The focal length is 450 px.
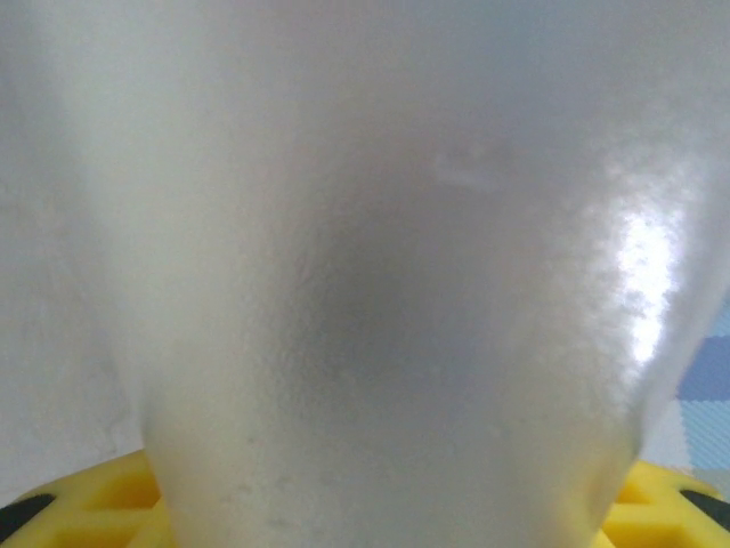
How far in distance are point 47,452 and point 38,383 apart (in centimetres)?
4.7

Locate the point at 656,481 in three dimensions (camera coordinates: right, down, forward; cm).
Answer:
(4.3, 2.9, 6.3)

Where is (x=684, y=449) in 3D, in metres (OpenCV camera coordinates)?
(0.443, 0.235, 0.601)

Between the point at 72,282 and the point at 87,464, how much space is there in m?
0.130

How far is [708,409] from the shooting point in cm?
60.3

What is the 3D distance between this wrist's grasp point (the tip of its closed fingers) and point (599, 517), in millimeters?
47

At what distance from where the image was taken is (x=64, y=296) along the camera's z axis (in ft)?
1.040

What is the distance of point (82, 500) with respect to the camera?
6.0 cm

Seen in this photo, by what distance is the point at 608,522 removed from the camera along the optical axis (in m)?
0.057

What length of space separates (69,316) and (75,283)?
0.081ft

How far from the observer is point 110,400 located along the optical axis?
337 mm

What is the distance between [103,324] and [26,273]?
0.210ft

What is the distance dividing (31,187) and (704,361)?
793mm

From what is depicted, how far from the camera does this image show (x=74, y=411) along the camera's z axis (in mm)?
314

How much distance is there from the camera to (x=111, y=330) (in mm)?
343

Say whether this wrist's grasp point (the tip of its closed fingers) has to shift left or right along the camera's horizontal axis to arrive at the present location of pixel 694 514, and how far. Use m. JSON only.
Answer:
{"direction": "right", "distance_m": 0.042}

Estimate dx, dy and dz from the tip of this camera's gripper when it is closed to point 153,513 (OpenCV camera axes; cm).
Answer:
(-2.8, -0.4, -3.5)

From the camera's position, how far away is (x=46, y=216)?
1.026 ft

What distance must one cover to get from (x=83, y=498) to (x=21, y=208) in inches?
12.37

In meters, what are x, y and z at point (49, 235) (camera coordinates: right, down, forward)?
(-0.218, -0.028, 0.314)

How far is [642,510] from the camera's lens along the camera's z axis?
0.057 m
